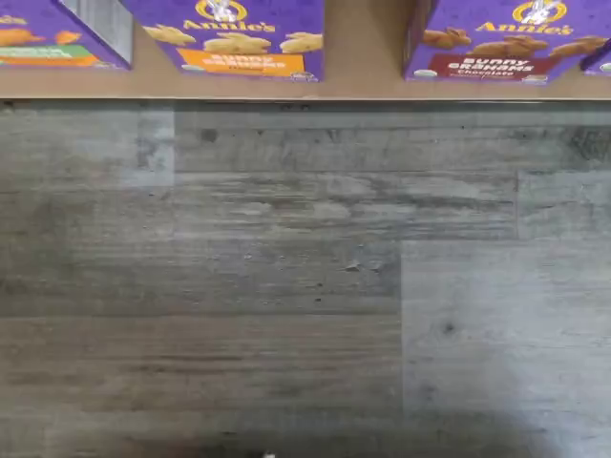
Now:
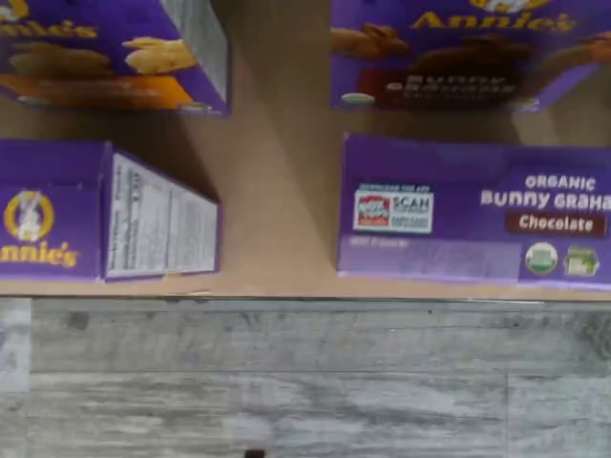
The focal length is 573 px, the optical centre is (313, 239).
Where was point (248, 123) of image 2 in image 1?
out of view
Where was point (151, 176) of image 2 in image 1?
out of view
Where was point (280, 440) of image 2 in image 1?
[354, 218]
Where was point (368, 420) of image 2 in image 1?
[418, 204]
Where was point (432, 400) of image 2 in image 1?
[464, 189]
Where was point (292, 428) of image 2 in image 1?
[363, 210]
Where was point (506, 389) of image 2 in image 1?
[516, 181]
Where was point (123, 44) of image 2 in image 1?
out of view
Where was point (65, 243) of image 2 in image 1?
out of view
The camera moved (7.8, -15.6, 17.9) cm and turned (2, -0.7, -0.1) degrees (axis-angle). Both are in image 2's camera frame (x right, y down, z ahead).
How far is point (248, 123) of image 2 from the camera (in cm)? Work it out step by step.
In image 1: out of view, so can't triangulate
Estimated depth ≈ 38.8 cm
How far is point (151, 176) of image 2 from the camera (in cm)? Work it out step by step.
In image 1: out of view, so can't triangulate
Estimated depth ≈ 23.4 cm
